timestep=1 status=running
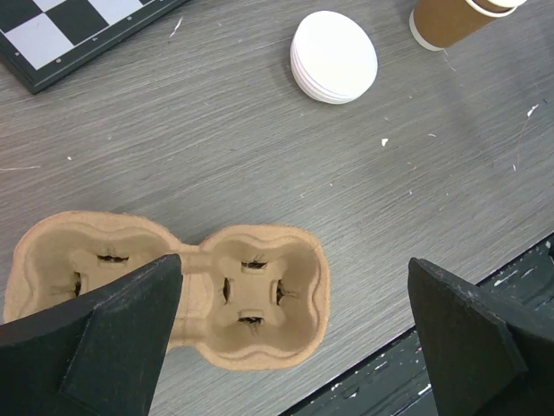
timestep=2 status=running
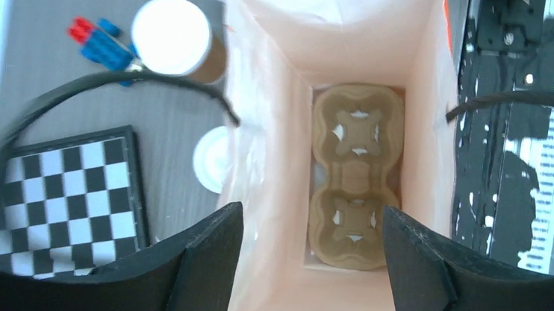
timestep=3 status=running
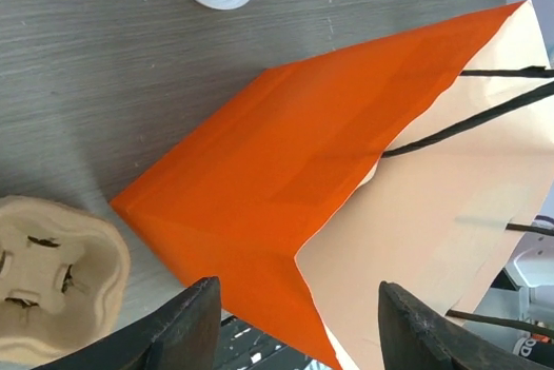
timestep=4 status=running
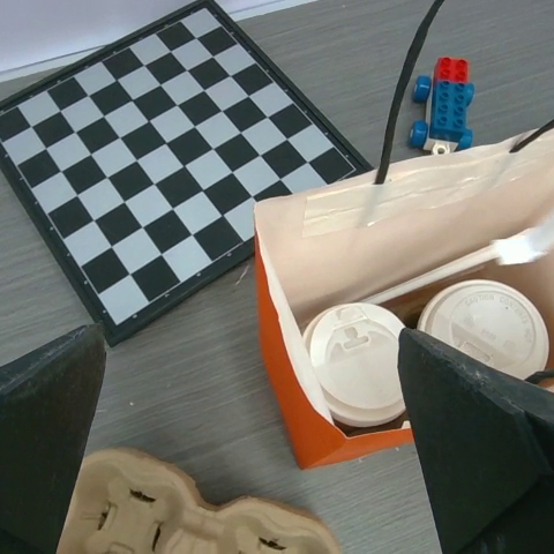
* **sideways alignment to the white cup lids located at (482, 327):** Right 6 in
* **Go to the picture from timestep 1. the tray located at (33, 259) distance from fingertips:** 7 in
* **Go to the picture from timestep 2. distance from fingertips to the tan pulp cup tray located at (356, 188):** 10 in
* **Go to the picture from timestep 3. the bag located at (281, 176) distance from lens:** 10 in
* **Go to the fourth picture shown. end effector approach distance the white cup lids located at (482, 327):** 5 in
